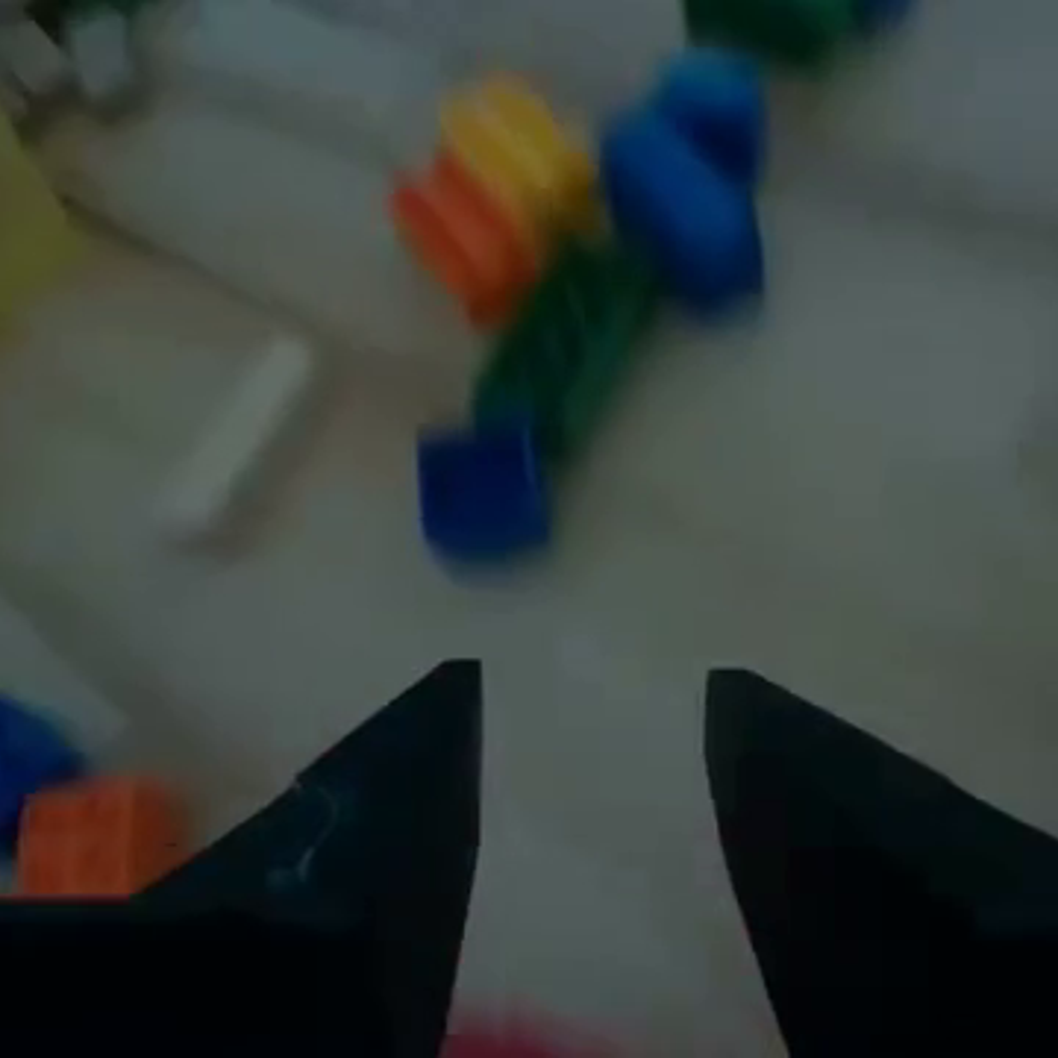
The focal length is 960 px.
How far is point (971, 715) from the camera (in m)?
0.22
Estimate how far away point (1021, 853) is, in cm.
6.4
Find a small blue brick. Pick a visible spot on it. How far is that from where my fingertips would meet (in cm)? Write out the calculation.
Where the fingertips would meet: pixel (607, 696), depth ≈ 10.9 cm
Small blue brick: pixel (483, 489), depth ≈ 25.3 cm
Ahead = object depth - fingertip depth = 25.3 - 10.9 = 14.4 cm
Right of the fingertips ≈ -1.9 cm
Down from the fingertips ≈ -3.0 cm
Distance = √(ahead² + right² + down²) = √(14.4² + (-1.9)² + (-3.0)²) = 14.8 cm
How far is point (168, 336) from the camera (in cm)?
35.3
